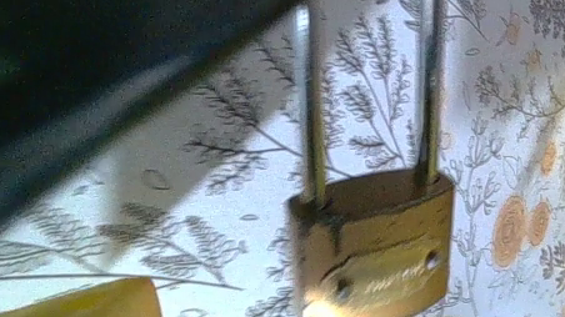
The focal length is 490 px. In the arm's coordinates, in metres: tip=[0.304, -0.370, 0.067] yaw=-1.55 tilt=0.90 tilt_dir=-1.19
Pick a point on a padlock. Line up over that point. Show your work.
Padlock: pixel (370, 235)
Spot straight below the gripper: (363, 298)
Gap right in the picture ≈ -0.004 m
Gap up in the picture ≈ 0.015 m
Picture right, in the arm's axes = (cos(yaw), sin(yaw)) = (cos(-1.55), sin(-1.55)) = (0.021, -1.000)
Picture up, in the arm's axes = (-sin(yaw), cos(yaw)) = (1.000, 0.021)
Move = gap right × picture right + gap up × picture up = -0.004 × (0.021, -1.000) + 0.015 × (1.000, 0.021) = (0.015, 0.004) m
New position = tip + move = (0.304, -0.370) + (0.015, 0.004) = (0.319, -0.366) m
Length of the move = √(0.015² + 0.004²) = 0.016 m
Lined up before moving (within 0.02 m)? 0.016 < 0.02, so yes
